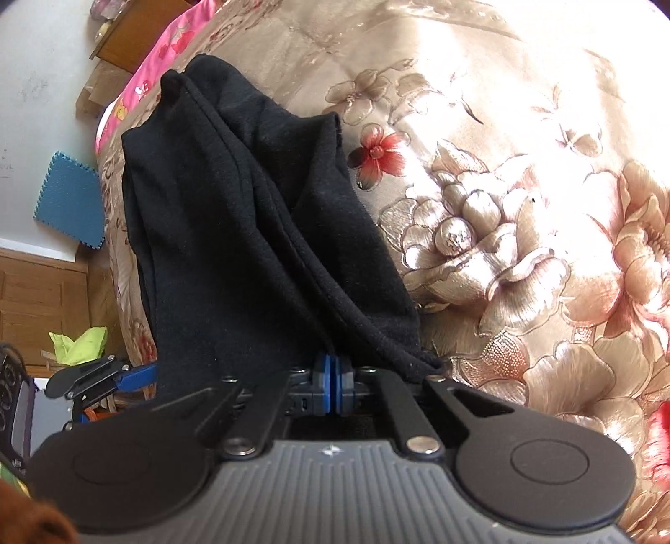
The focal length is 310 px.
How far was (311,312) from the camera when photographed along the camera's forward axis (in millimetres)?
156

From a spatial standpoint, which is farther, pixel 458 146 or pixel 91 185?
pixel 91 185

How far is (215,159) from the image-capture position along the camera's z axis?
0.651 feet

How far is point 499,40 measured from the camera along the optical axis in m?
0.153

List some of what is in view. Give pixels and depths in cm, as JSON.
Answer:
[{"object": "pants", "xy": [235, 234], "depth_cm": 18.5}, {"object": "blue foam mat", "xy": [71, 201], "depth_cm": 148.2}]

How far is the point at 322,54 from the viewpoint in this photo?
22.8 centimetres

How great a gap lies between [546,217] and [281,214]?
149 millimetres

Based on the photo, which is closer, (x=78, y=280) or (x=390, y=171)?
(x=390, y=171)

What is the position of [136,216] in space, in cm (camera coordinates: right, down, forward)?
(-19.1, -6.2, 26.1)

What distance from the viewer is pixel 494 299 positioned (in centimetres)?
13.9

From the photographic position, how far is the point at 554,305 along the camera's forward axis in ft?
0.415

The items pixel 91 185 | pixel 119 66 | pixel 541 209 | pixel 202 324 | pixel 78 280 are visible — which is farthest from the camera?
pixel 78 280

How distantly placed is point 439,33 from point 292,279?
221 millimetres

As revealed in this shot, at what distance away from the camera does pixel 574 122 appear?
0.129 meters

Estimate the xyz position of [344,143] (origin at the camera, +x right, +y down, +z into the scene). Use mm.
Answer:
(10, -90, 193)

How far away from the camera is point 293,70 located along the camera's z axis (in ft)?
0.797

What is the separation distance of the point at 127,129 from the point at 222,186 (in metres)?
0.515

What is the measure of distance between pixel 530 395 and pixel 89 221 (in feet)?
7.897
